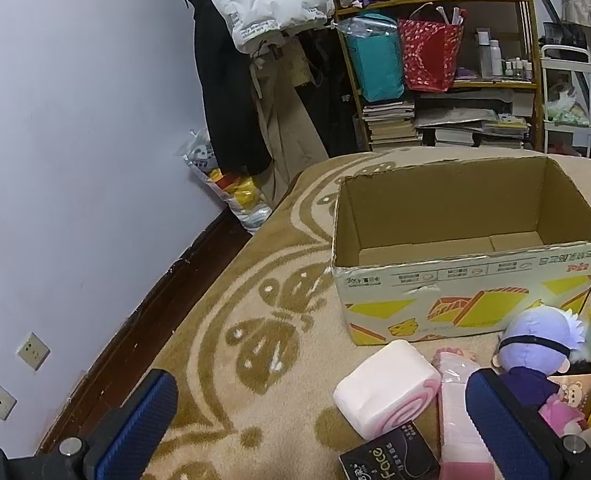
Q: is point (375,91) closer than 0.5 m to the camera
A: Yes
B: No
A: B: No
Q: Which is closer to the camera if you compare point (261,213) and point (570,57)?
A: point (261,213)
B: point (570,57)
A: B: point (570,57)
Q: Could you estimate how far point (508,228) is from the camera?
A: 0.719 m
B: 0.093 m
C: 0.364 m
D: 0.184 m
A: C: 0.364 m
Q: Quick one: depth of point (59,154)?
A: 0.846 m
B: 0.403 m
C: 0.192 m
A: A: 0.846 m
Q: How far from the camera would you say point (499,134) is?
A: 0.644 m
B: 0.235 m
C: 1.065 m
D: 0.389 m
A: C: 1.065 m
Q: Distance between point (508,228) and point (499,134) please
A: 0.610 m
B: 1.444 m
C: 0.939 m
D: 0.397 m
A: C: 0.939 m
